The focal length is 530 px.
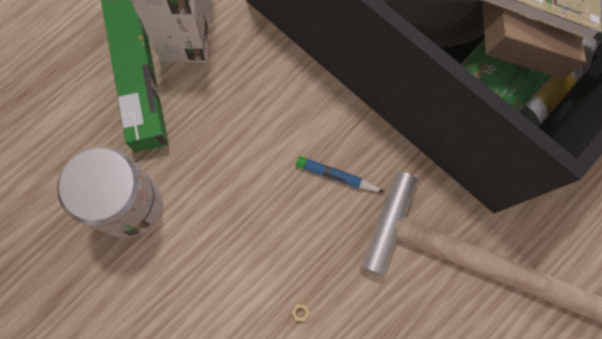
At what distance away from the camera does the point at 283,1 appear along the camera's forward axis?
566 millimetres

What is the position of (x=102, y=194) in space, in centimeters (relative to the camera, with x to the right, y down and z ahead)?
(-17.8, 2.2, 46.4)

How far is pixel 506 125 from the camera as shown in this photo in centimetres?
44.1

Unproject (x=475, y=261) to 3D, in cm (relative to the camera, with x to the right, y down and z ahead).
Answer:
(17.9, 9.5, 55.2)

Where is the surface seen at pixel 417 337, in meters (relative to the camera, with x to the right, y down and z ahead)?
(0.121, 0.175, 0.554)

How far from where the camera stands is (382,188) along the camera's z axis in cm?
59.1

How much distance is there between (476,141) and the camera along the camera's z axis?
0.50m

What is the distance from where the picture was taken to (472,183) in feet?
1.87

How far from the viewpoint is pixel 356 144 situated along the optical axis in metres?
0.60

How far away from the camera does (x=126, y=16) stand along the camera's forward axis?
584mm

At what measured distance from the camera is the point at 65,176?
1.530 feet

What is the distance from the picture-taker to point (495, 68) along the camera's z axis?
523 millimetres
